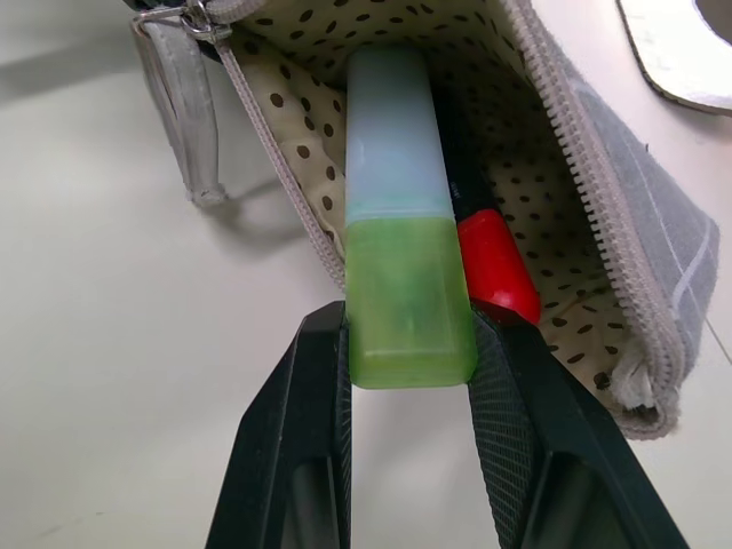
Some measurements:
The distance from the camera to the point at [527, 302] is 4.4 inches.
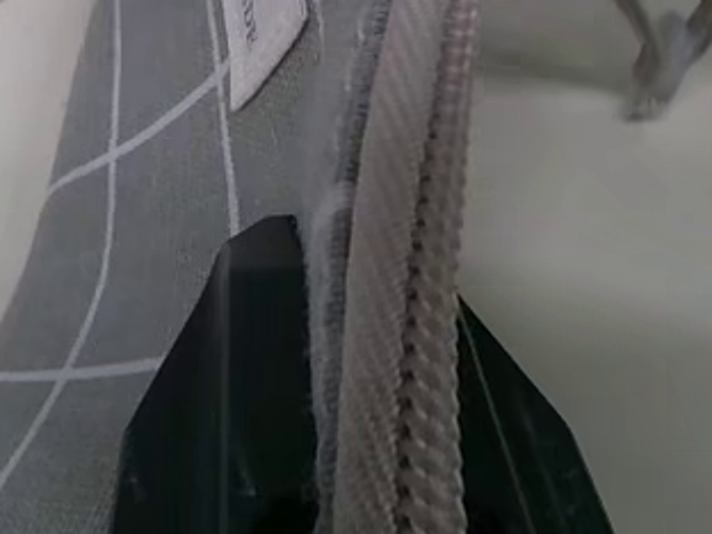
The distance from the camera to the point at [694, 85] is 5.7 inches.
